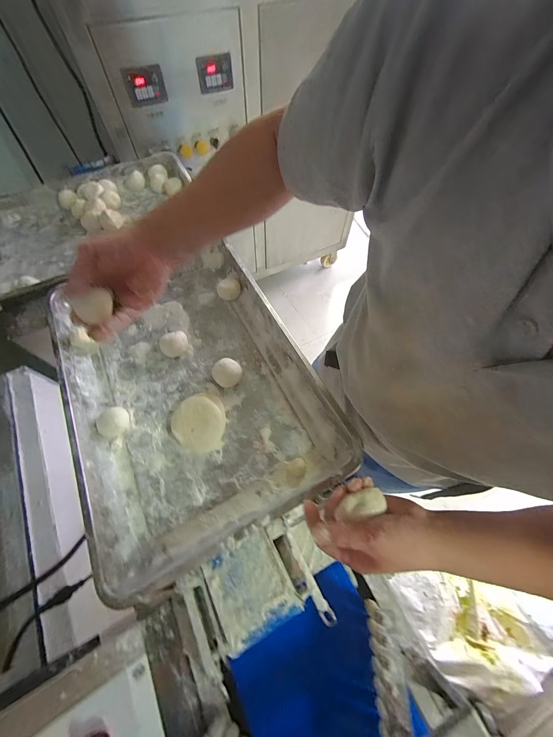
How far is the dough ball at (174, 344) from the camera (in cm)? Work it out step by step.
Opposite edges: (159, 344), (189, 344)
Physical size: about 6.0 cm
Size in the image = 189 - 159 = 30 px
Focal length: about 270 px
Distance from the camera = focal length * physical size / size in the image = 270 * 6.0 / 30 = 54.0 cm
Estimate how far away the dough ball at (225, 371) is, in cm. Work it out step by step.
Opposite edges: (211, 373), (242, 373)
Physical size: about 5.8 cm
Size in the image = 242 - 211 = 31 px
Distance from the camera = focal length * physical size / size in the image = 270 * 5.8 / 31 = 50.5 cm
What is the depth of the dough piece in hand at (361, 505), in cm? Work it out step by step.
Opposite edges: (335, 512), (387, 502)
Physical size: about 5.8 cm
Size in the image = sqrt((387 - 335)^2 + (512 - 502)^2) = 53 px
Distance from the camera = focal length * physical size / size in the image = 270 * 5.8 / 53 = 29.5 cm
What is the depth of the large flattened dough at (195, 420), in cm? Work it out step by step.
Opposite edges: (200, 393), (200, 454)
Physical size: about 10.6 cm
Size in the image = 454 - 393 = 61 px
Distance from the camera = focal length * physical size / size in the image = 270 * 10.6 / 61 = 46.9 cm
